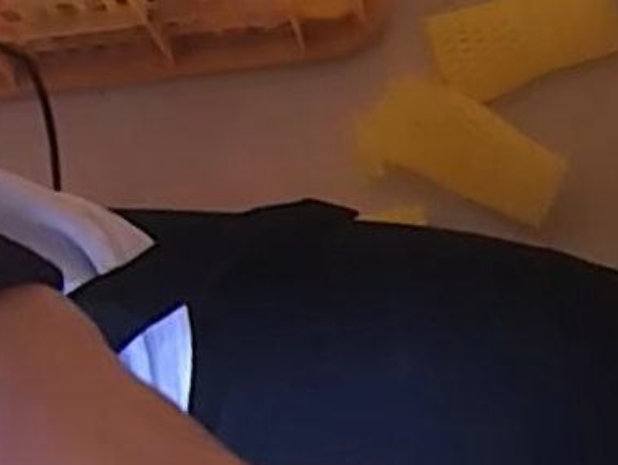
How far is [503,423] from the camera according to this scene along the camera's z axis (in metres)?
0.525

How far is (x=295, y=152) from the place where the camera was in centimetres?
66.4

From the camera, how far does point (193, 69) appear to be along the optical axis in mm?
716

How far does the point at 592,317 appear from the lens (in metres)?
0.531

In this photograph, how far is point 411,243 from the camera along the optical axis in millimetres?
526

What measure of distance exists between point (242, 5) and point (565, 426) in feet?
1.040

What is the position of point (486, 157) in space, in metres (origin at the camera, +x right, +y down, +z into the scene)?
(0.111, -0.047, 0.647)

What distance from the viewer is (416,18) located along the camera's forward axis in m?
0.699

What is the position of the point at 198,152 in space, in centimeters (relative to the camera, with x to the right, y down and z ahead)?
(-6.8, -5.1, 67.6)

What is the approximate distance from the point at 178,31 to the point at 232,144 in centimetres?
7.8

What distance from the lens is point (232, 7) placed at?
650 mm

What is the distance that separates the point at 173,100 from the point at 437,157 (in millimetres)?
176

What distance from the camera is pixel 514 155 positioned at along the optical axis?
643mm

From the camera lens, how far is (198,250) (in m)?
0.478

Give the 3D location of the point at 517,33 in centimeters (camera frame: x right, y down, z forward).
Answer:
(13.9, -13.3, 68.4)
